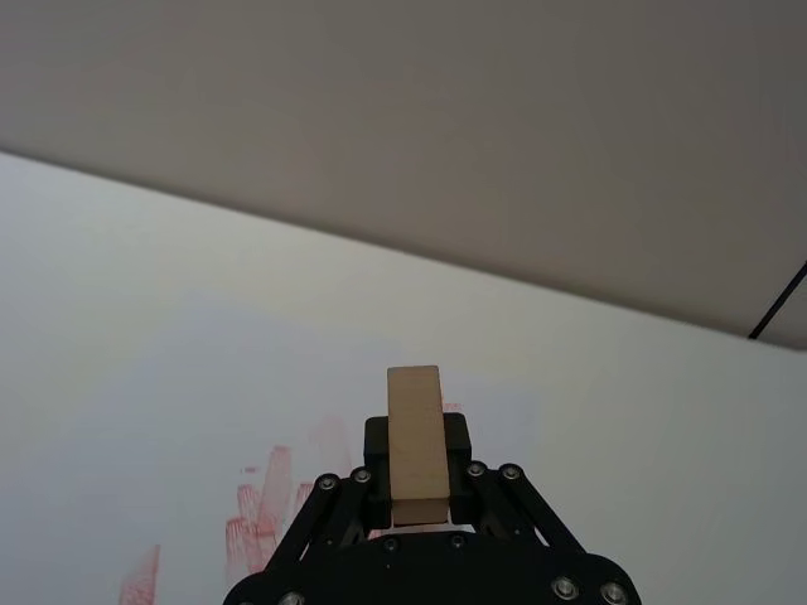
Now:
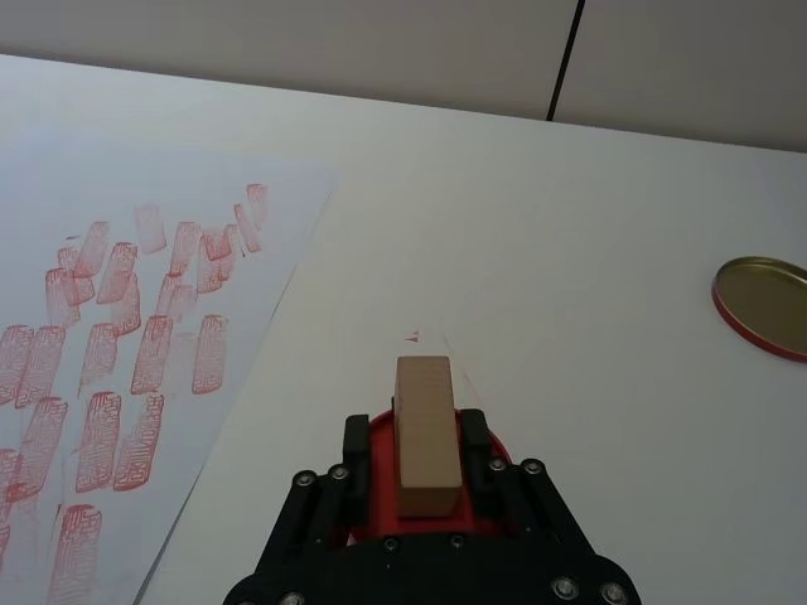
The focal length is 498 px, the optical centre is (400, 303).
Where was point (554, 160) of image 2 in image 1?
[776, 409]
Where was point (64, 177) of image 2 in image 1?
[236, 373]
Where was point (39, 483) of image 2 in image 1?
out of view
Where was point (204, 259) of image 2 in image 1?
hidden
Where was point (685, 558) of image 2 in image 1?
out of view
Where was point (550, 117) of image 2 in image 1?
[753, 336]
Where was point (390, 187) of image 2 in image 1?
[592, 428]
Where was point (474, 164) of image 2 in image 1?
[683, 404]
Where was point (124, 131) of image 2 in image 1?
[295, 316]
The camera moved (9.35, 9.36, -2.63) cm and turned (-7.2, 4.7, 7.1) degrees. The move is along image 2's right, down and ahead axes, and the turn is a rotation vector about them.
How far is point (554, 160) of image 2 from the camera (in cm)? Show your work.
Same point in image 1: (776, 409)
Lens distortion: small
With the camera's turn undone = (776, 409) rotated by (7.2, -4.7, -7.1) degrees = (717, 300)
Parallax in x = 717 - 554 = 163 px
Pixels from centre = 717 - 400 = 317 px
Depth = (focal length * move right - pixels from centre * move ahead) / parallax = (498 * 9.35 - 317 * (-2.63)) / 163 = (4656.3 - (-833.71)) / 163 = 5490.01 / 163 = 33.7 cm
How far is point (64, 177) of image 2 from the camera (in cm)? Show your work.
Same point in image 1: (236, 373)
Lens distortion: small
With the camera's turn undone = (236, 373) rotated by (7.2, -4.7, -7.1) degrees = (198, 334)
Parallax in y = 334 - 177 = 157 px
Pixels from centre = 334 - 303 = 31 px
Depth = (focal length * move down - pixels from centre * move ahead) / parallax = (498 * 9.36 - 31 * (-2.63)) / 157 = (4661.28 - (-81.53)) / 157 = 4742.81 / 157 = 30.2 cm
